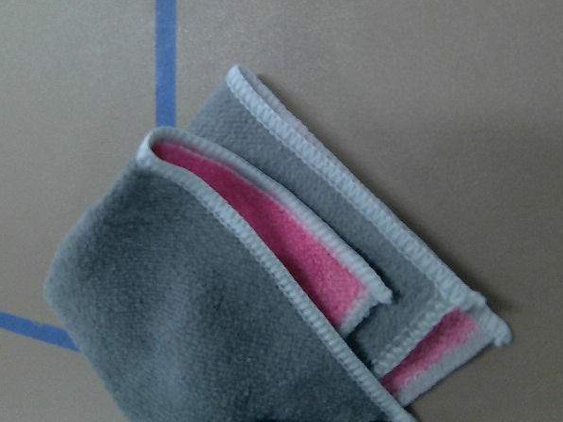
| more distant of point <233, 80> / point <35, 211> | point <35, 211> |
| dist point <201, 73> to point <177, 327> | 3.8 inches |
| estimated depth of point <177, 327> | 6.2 inches |
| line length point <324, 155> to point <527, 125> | 2.4 inches |
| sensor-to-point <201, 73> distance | 6.7 inches |
